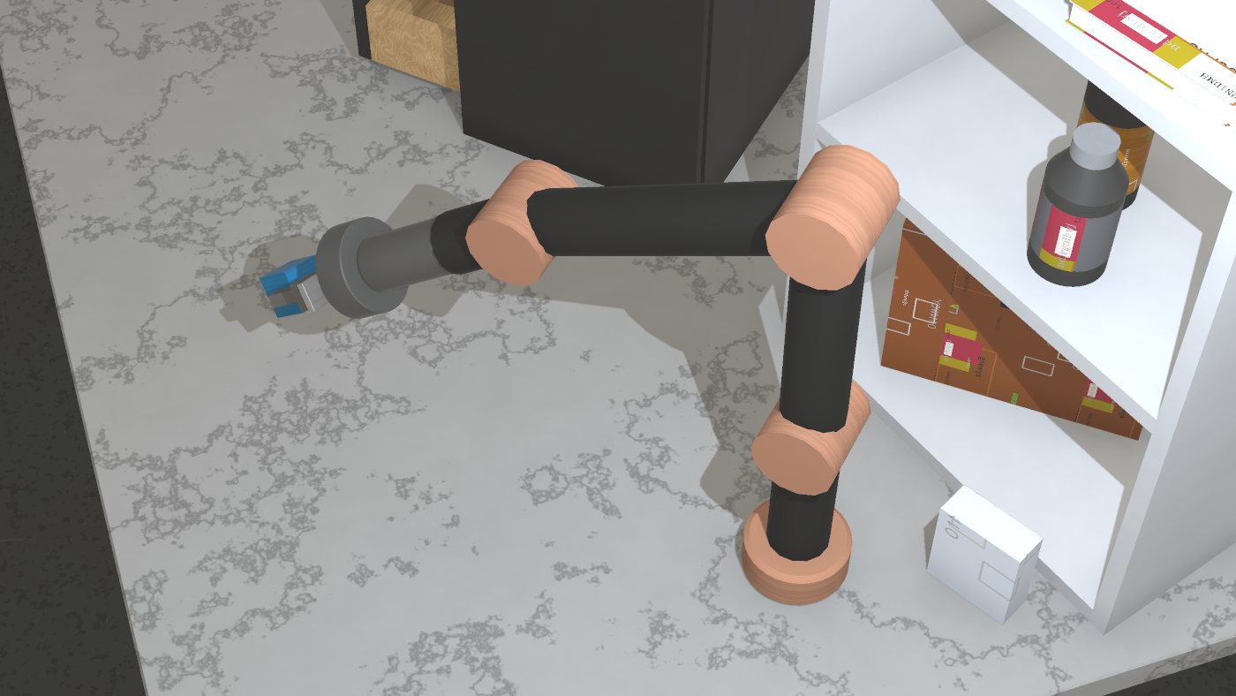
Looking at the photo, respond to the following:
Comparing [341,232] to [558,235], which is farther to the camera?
[341,232]

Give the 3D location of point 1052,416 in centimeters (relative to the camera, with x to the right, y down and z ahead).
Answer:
(33.4, 5.3, 157.7)

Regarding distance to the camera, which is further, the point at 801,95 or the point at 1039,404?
the point at 801,95

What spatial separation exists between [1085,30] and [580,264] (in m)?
0.593

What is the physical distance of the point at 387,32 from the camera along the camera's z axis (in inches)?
70.57

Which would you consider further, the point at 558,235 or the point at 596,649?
the point at 596,649

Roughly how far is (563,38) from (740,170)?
213mm

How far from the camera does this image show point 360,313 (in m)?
1.504

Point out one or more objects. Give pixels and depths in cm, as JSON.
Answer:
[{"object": "box", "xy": [983, 554], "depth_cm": 143.6}]

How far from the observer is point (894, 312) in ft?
5.107

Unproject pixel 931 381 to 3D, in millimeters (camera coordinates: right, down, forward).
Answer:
(245, 26, 1599)

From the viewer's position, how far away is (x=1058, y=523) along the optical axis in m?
1.512

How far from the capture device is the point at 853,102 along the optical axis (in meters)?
1.481

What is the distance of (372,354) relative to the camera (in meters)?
1.632

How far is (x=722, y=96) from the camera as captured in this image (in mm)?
1666

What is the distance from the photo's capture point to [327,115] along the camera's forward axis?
5.935ft

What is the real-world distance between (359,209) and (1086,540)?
66.0 cm

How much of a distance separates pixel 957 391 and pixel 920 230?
16.8 cm
